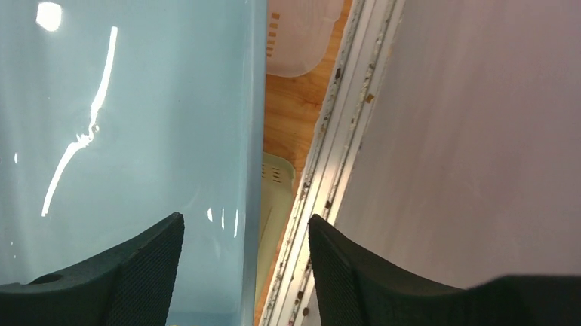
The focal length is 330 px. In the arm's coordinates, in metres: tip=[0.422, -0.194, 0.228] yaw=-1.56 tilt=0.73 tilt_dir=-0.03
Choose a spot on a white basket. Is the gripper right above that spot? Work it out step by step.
White basket: at (302, 19)
Spot straight below the gripper: (246, 193)
Gap right in the image ~ 0.046 m
Gap up in the image ~ 0.134 m
Image right, in the arm's axes = (cos(yaw), sin(yaw)) = (cos(-1.56), sin(-1.56)) = (0.011, -1.000)
Image up, in the arm's axes = (-sin(yaw), cos(yaw)) = (1.000, 0.011)
Move = gap right * image right + gap up * image up = 0.046 * (0.011, -1.000) + 0.134 * (1.000, 0.011) = (0.135, -0.045) m
New position = tip + move = (0.422, -0.194) + (0.135, -0.045) = (0.557, -0.239) m
Distance to move = sqrt(0.135**2 + (-0.045)**2) = 0.142 m
Lined up (within 0.02 m)? 0.142 >= 0.02, so no
